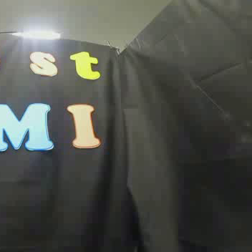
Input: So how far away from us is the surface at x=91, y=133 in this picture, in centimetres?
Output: approximately 135.7 centimetres
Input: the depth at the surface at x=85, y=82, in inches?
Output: approximately 61.1 inches
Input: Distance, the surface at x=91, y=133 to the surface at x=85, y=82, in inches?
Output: approximately 17.4 inches
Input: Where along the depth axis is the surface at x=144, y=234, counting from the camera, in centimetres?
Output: approximately 104.5 centimetres
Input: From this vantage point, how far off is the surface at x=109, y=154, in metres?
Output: approximately 1.349 metres
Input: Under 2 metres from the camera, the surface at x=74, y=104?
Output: yes
